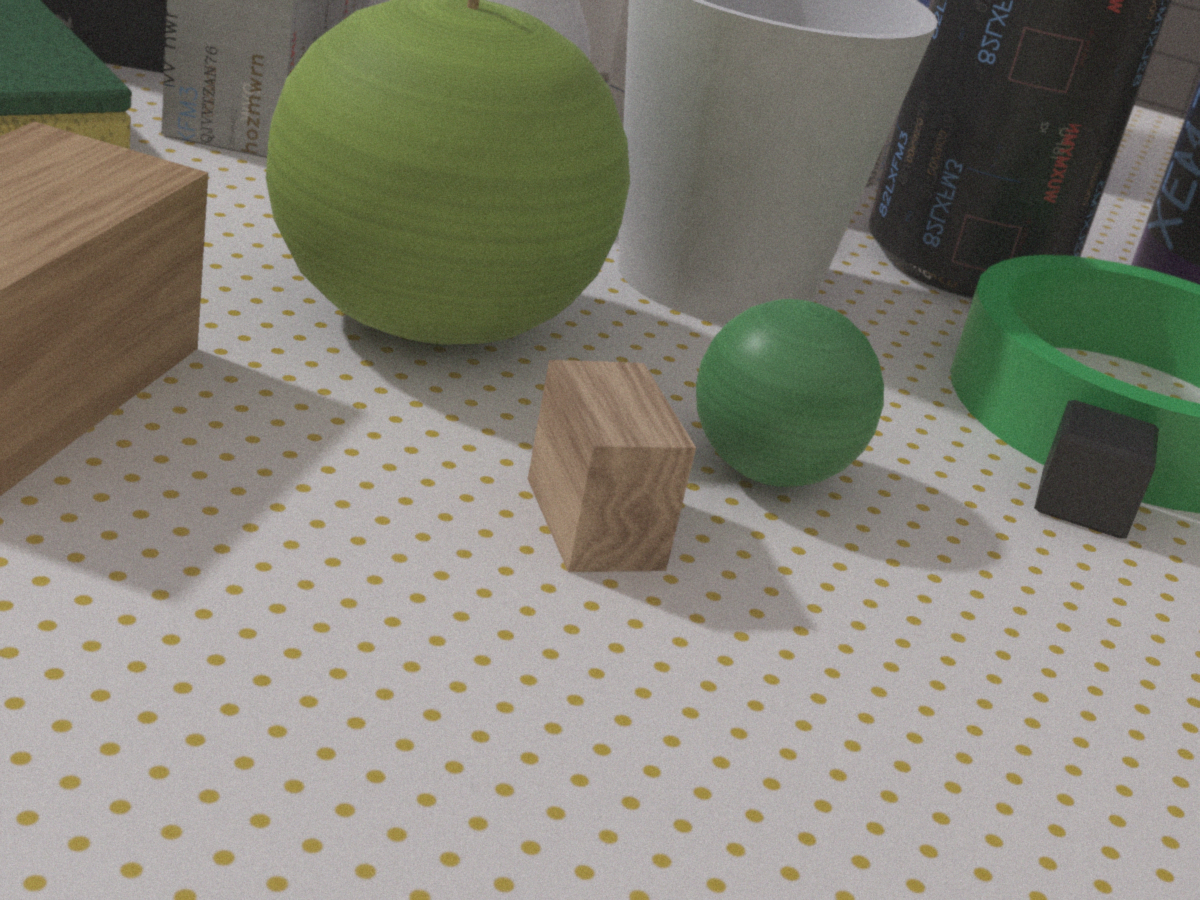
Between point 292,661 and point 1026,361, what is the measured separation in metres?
0.195

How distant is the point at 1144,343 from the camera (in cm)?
43.9

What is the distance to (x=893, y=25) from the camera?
41.8cm

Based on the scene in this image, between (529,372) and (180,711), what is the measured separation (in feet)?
0.471

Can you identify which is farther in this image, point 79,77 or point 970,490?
point 79,77

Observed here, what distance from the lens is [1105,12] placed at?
416 millimetres

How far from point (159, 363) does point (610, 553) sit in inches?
4.23

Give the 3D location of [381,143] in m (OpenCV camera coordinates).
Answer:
(-0.045, -0.063, 0.328)

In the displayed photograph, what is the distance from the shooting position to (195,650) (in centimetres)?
26.4

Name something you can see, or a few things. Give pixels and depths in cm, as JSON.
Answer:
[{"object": "ball", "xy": [789, 392], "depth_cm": 32.2}]

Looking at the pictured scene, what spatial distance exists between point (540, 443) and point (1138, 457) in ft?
0.425

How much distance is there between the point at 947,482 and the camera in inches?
14.26

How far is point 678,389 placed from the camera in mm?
378

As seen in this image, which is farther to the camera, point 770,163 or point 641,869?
point 770,163

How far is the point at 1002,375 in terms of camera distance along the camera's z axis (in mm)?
383

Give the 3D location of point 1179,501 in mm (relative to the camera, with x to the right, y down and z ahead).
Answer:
(133, 12, 369)

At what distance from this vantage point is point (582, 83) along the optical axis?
34.7 cm

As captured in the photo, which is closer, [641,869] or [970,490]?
[641,869]
